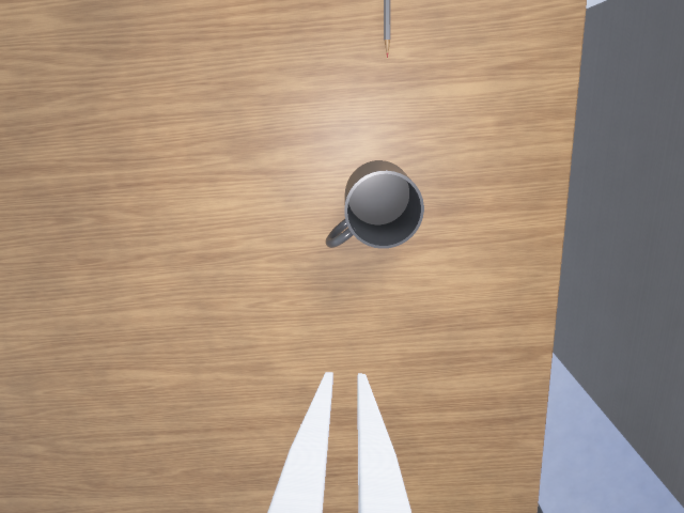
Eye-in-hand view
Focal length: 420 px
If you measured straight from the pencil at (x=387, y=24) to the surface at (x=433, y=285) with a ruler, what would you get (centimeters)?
30.5 centimeters
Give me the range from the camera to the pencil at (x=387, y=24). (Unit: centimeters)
43.0 centimeters
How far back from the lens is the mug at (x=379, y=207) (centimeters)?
49.7 centimeters
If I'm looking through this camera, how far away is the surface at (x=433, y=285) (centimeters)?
53.5 centimeters
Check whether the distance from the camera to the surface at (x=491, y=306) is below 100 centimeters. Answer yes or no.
yes
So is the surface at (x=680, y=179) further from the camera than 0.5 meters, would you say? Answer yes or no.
yes
